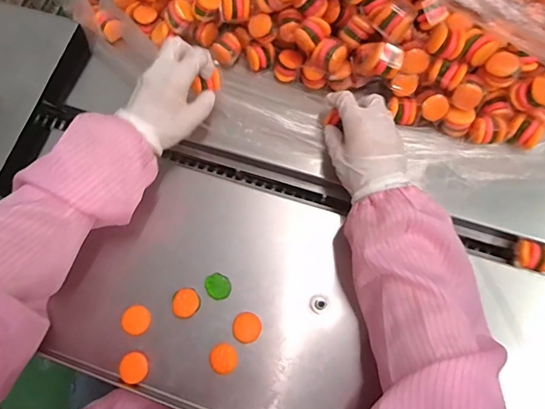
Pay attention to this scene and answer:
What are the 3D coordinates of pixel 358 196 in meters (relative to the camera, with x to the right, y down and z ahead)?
(0.080, -0.009, 0.400)

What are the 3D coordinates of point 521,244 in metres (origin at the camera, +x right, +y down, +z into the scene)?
(0.256, 0.040, 0.446)

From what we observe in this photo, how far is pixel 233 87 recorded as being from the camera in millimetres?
502

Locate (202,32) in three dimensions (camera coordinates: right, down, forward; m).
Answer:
(-0.087, -0.212, 0.497)

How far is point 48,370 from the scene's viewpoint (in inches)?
42.58

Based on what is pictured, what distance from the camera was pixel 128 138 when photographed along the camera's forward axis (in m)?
0.372

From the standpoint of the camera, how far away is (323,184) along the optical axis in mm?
477

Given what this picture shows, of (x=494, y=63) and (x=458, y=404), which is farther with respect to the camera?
(x=494, y=63)

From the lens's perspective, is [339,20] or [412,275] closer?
[412,275]

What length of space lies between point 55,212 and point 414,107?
1.240ft

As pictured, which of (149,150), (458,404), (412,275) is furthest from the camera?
(149,150)

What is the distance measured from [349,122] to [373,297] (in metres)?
0.167

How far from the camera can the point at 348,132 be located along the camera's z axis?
409 mm

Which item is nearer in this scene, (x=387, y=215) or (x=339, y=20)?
(x=387, y=215)

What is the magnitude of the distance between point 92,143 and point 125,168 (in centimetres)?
3.7

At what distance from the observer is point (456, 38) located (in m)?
0.415

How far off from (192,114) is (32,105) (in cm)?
20.6

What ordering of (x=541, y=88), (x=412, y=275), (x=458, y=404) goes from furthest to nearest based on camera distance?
(x=541, y=88)
(x=412, y=275)
(x=458, y=404)

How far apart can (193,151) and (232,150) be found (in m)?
0.049

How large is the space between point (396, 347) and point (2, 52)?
55.9 cm

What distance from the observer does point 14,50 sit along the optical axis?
496 millimetres

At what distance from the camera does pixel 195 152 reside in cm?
49.3

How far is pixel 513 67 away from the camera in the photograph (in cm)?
42.0
